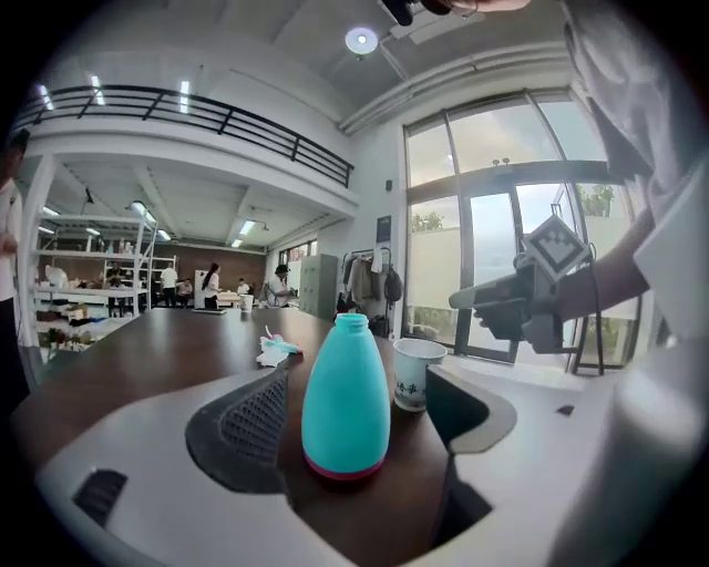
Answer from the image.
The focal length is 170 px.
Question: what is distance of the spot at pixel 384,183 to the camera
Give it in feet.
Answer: approx. 9.1 ft

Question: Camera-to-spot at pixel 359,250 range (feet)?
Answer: approx. 10.3 ft

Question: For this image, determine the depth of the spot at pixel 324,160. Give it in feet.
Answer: approx. 9.4 ft

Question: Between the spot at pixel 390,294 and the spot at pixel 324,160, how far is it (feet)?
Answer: approx. 9.6 ft

